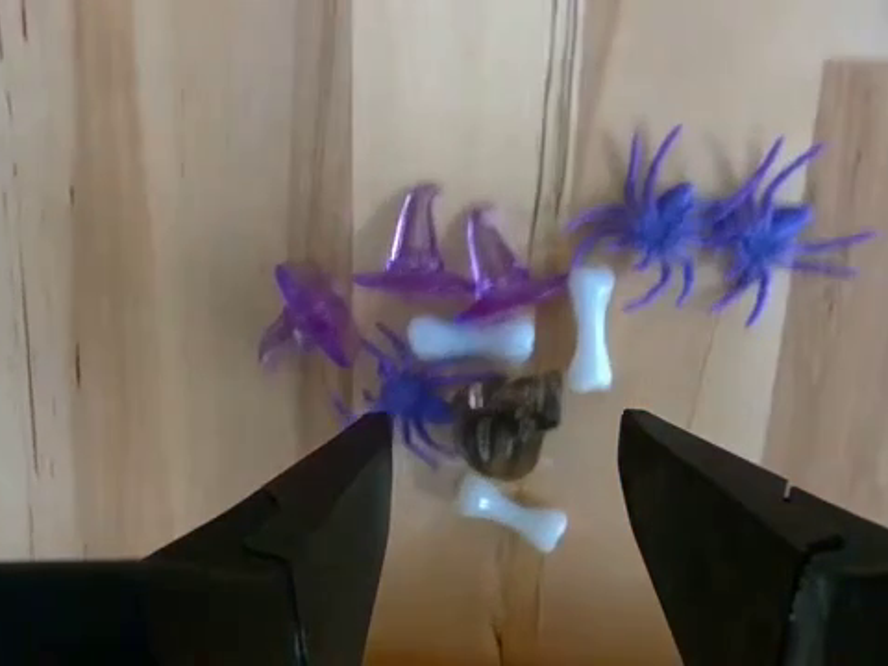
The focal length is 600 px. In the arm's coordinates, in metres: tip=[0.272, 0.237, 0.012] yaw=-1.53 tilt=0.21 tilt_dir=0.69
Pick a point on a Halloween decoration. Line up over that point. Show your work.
Halloween decoration: pixel (474, 343)
Spot straight below the gripper: (517, 408)
Gap right in the image ≈ -0.009 m
Gap up in the image ≈ 0.014 m
Image right, in the arm's axes = (cos(yaw), sin(yaw)) = (cos(-1.53), sin(-1.53)) = (0.041, -0.999)
Image up, in the arm's axes = (-sin(yaw), cos(yaw)) = (0.999, 0.041)
Move = gap right * image right + gap up * image up = -0.009 * (0.041, -0.999) + 0.014 * (0.999, 0.041) = (0.014, 0.010) m
New position = tip + move = (0.272, 0.237) + (0.014, 0.010) = (0.286, 0.247) m
Distance to move = sqrt(0.014^2 + 0.010^2) = 0.017 m
Lined up before the move (within 0.02 m)? 0.017 < 0.02, so yes
